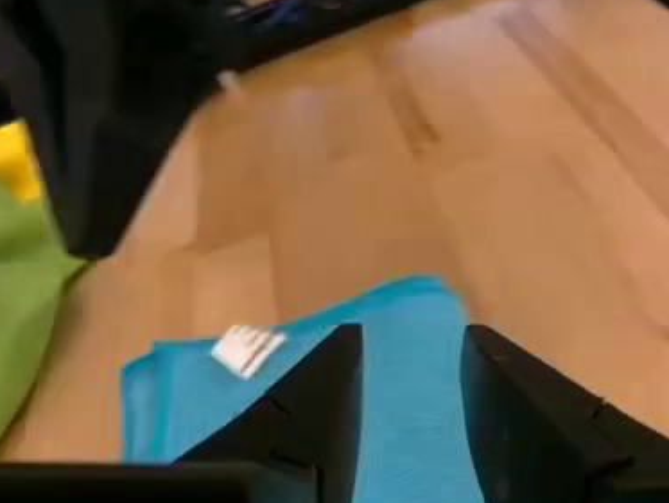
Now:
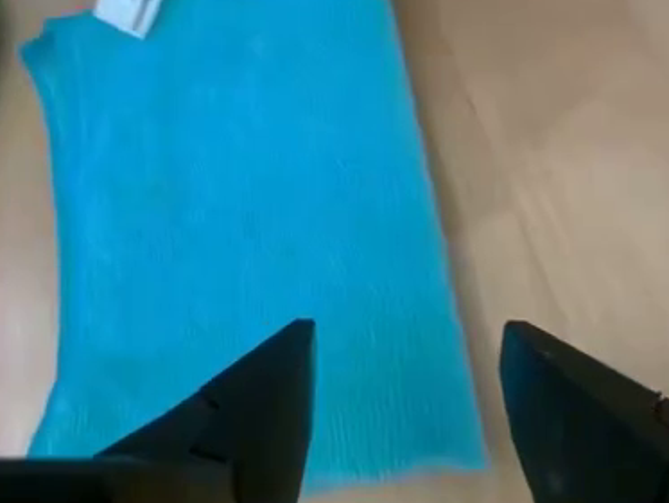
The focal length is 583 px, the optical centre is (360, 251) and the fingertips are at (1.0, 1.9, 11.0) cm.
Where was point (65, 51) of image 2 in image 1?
[166, 372]
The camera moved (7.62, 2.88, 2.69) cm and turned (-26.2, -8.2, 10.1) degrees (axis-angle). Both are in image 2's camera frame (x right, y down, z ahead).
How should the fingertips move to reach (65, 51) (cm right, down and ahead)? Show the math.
Match in image 1: (166, 372)
Lens distortion: small
Corrected for the turn = (166, 372) rotated by (26.2, 8.2, -10.1) degrees = (256, 126)
Disparity in x = 256 - 65 = 191 px
Pixels from centre = 256 - 360 = -104 px
Depth = (focal length · move right - pixels from centre · move ahead) / disparity = (583 · 7.62 - (-104) · 2.69) / 191 = (4442.46 - (-279.76)) / 191 = 4722.22 / 191 = 24.7 cm
Right of the camera ≈ -12.6 cm
Down from the camera ≈ -8.6 cm
From the fingertips = (right, down, depth) - fingertips = (-12.6, -8.6, 24.7) - (1.0, 1.9, 11.0) = (-13.6, -10.5, 13.7) cm
If I closed now, would that point be between the fingertips? no
